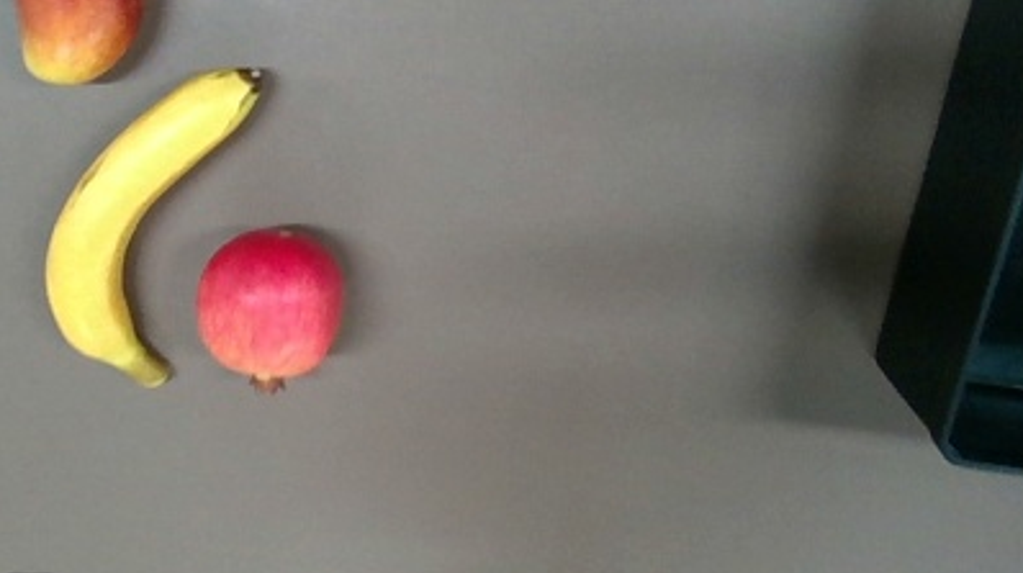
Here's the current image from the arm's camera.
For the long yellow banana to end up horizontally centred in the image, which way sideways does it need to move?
Right
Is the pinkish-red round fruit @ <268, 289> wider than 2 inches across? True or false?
True
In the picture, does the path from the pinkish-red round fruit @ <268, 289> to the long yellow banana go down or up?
Up
